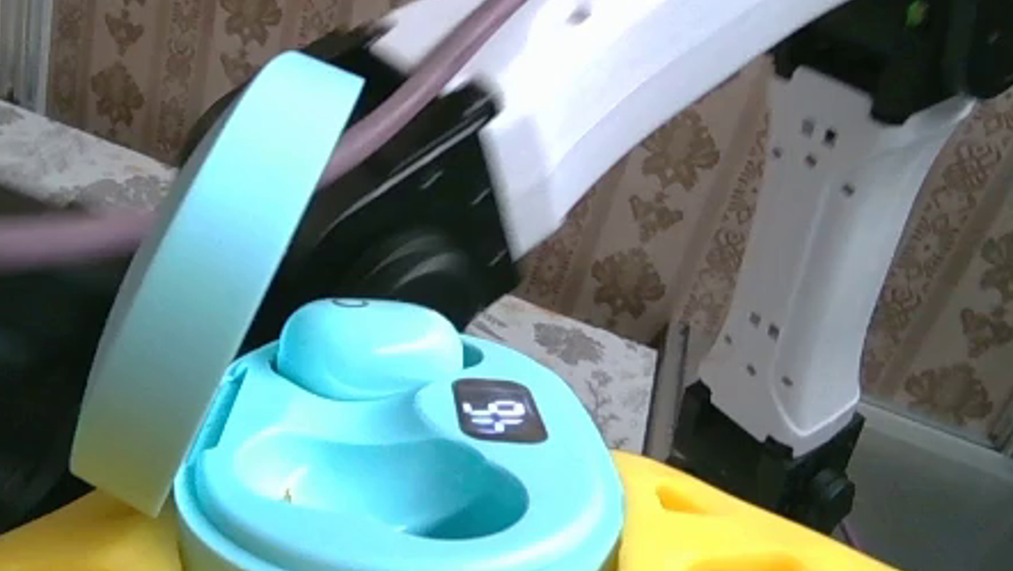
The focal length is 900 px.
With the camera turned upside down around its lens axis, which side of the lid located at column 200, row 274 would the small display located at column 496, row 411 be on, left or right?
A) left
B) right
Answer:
A
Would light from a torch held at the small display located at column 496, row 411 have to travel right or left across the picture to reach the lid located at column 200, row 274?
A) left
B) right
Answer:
A
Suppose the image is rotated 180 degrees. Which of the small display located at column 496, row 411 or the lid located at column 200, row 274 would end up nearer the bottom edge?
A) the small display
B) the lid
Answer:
B
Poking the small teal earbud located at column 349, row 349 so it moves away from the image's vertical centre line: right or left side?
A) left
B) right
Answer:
B
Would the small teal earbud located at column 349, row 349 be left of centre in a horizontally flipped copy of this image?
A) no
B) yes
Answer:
A
